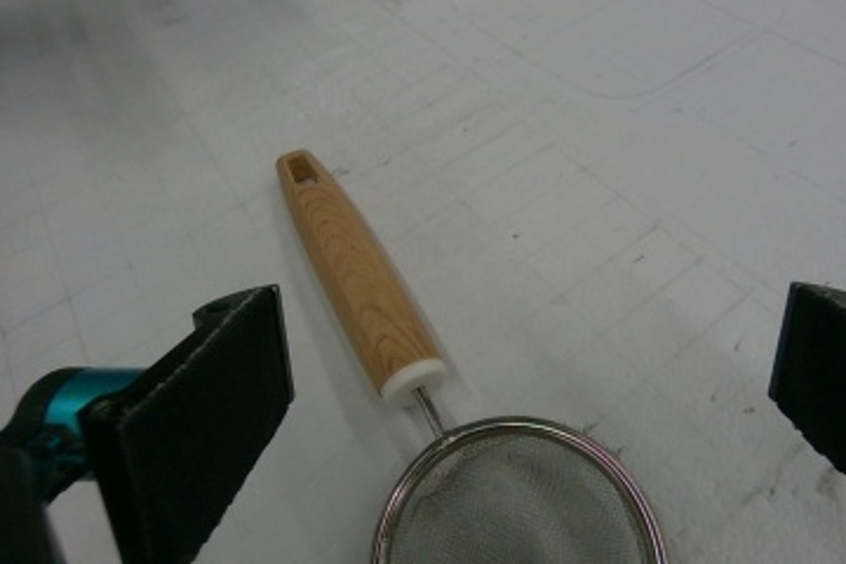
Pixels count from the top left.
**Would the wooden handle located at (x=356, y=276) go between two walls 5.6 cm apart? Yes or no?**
yes

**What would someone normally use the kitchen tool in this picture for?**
Straining or sifting food

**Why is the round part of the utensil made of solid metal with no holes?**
It isn't solid; the round part is a fine mesh held in a metal rim.

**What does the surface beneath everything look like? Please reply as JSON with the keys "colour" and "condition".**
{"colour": "white or light grey", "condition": "scuffed, with faint lines and small dark marks"}

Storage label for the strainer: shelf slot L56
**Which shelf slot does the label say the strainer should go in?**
Slot L56

